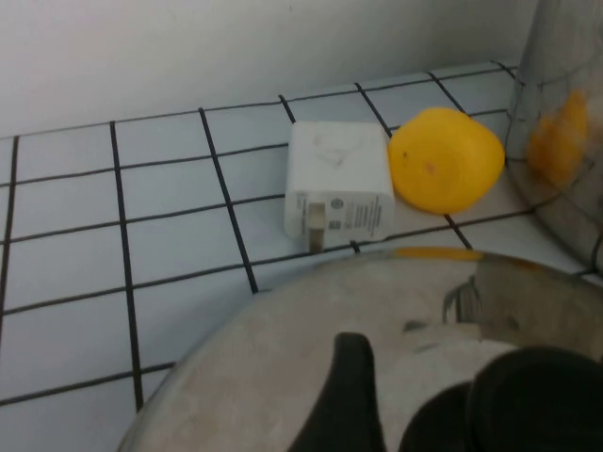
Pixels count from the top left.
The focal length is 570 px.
| width of the yellow ball at 445,158 | 6cm |
| distance from camera to the yellow ball at 445,158 | 29cm |
